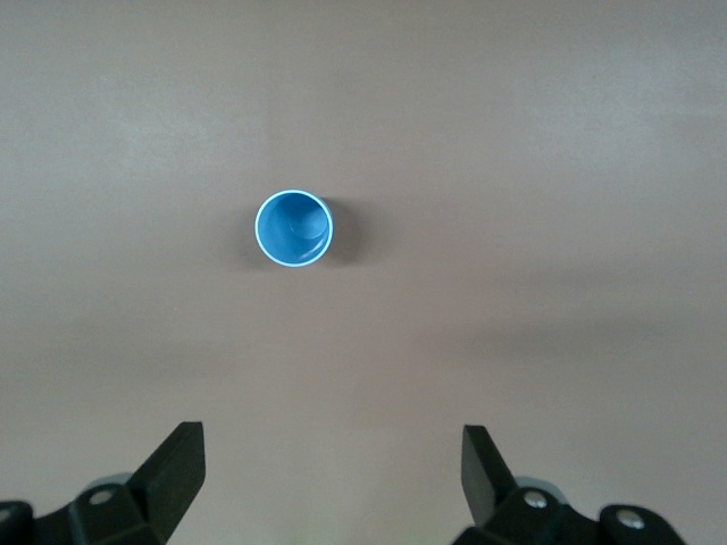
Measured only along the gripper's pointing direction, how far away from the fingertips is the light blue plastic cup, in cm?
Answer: 39.0cm.
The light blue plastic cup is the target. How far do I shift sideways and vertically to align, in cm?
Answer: Left: 7.5cm, up: 8.0cm.
